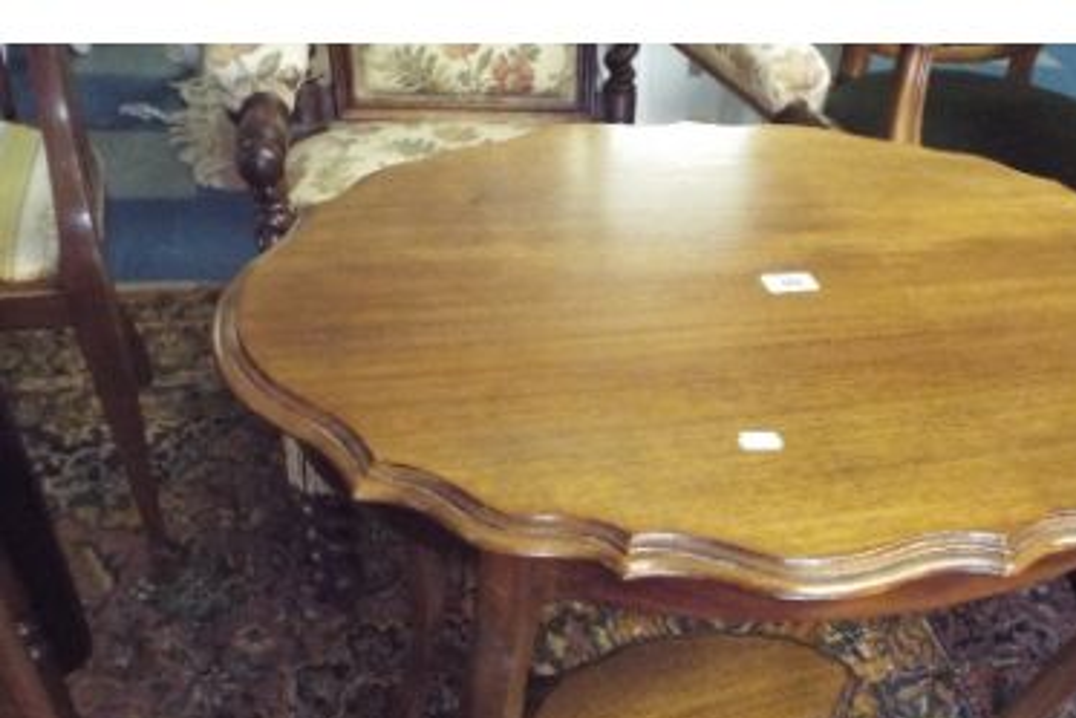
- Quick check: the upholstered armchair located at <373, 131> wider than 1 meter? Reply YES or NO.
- NO
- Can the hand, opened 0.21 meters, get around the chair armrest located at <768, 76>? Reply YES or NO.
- YES
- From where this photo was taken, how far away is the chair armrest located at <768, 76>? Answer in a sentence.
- The chair armrest located at <768, 76> sits about 2.07 meters away.
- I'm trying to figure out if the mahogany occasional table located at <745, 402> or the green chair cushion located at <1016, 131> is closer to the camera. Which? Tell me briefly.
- Going with the mahogany occasional table.
